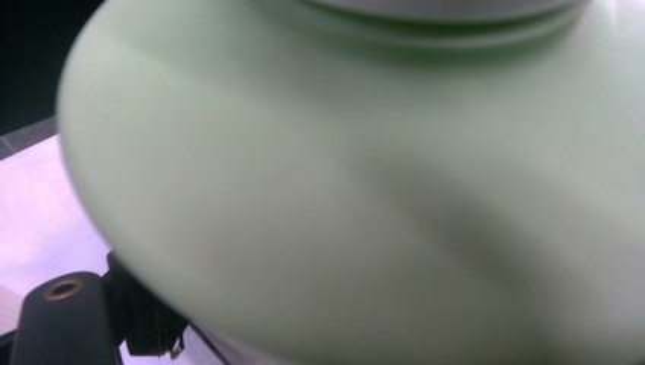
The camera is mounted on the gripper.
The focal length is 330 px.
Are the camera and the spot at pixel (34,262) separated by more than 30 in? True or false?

false

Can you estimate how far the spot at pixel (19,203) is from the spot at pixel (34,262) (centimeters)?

7.8 cm

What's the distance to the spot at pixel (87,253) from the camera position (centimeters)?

30.2 cm

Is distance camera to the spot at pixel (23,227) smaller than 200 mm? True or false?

false

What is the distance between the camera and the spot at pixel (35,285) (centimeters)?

28.3 cm

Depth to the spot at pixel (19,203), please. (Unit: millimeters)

330 mm

